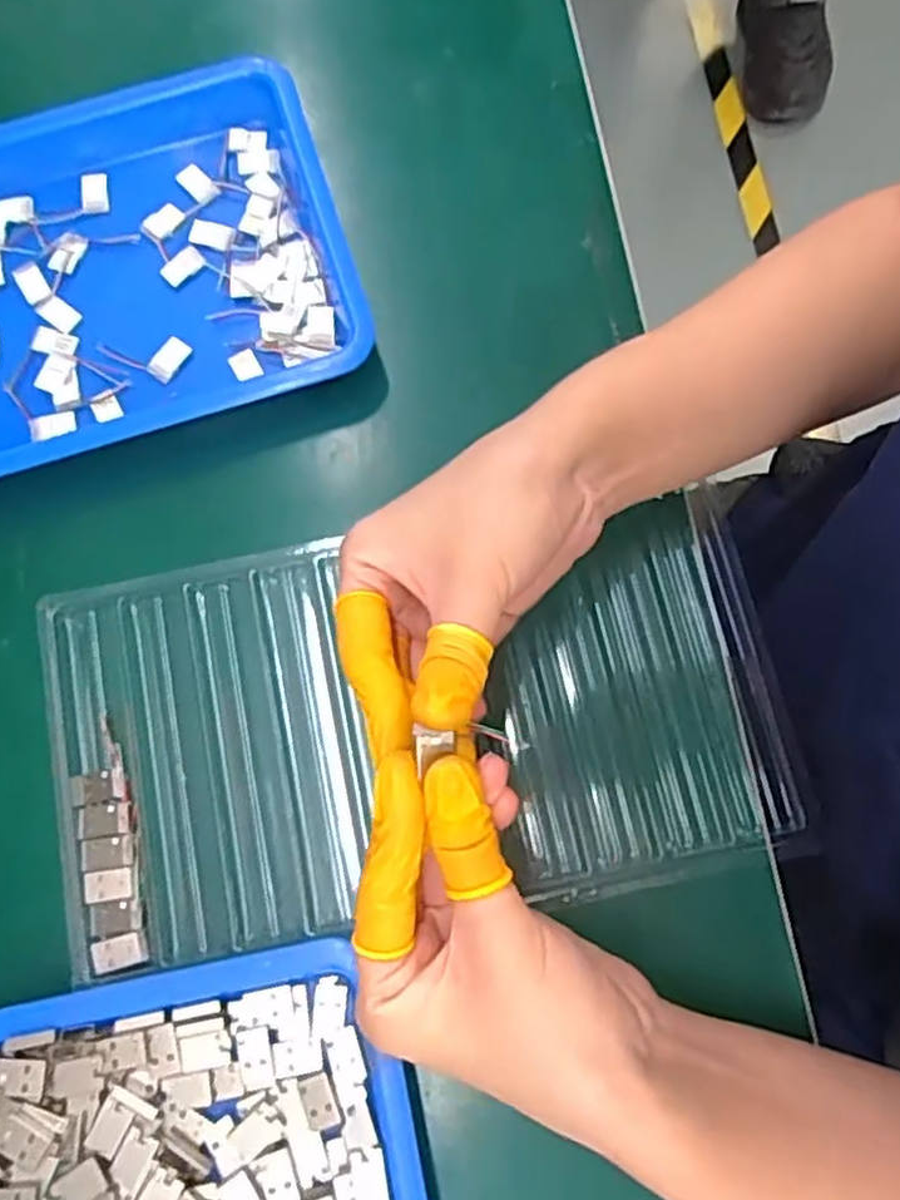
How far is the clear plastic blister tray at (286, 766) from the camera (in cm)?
34.1
